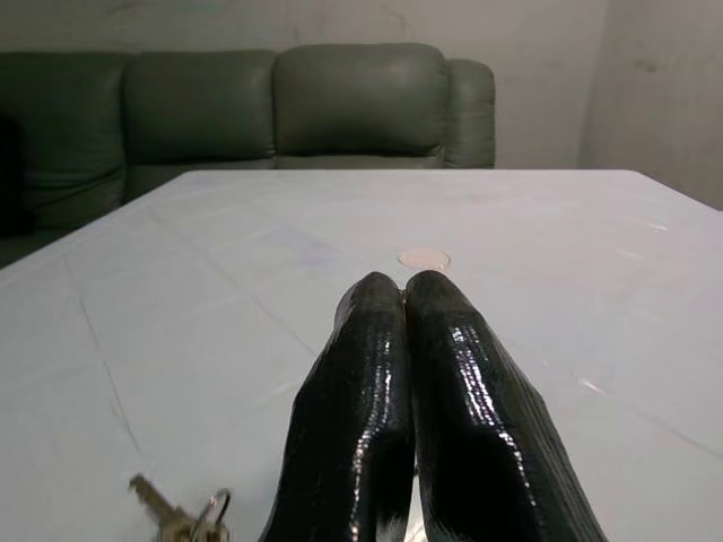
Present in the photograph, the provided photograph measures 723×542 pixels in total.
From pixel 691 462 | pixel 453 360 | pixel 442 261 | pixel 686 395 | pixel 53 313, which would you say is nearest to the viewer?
pixel 453 360

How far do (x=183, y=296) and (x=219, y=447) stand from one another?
16.8cm

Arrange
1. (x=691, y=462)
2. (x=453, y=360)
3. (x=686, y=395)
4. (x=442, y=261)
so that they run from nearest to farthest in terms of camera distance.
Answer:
(x=453, y=360), (x=691, y=462), (x=686, y=395), (x=442, y=261)

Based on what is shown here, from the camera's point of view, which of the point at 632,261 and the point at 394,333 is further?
the point at 632,261

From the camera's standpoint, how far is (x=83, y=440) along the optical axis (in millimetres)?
217

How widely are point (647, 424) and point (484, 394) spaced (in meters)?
0.214

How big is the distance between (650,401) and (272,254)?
31.0 centimetres

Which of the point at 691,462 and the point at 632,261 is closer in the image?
the point at 691,462

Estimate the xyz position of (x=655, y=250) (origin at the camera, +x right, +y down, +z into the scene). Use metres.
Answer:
(0.276, -0.017, 0.431)

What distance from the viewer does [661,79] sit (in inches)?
43.85

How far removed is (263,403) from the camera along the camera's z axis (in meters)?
0.240

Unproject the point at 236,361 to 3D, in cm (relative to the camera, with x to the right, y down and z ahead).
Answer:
(-7.5, 5.6, 27.3)

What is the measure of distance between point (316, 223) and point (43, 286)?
256 mm

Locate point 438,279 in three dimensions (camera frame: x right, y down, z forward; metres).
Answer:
(0.015, 0.002, 0.091)

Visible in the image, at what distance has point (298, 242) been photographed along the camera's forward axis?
45.2cm

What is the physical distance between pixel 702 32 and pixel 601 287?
95.6 centimetres

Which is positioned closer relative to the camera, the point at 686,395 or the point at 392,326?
the point at 392,326

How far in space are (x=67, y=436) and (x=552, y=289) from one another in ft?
1.075

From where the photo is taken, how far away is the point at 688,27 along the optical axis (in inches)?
39.94

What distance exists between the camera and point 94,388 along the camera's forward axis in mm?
252

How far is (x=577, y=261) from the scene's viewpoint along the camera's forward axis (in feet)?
1.335

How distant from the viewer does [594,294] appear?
351 mm

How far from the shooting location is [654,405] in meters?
0.237
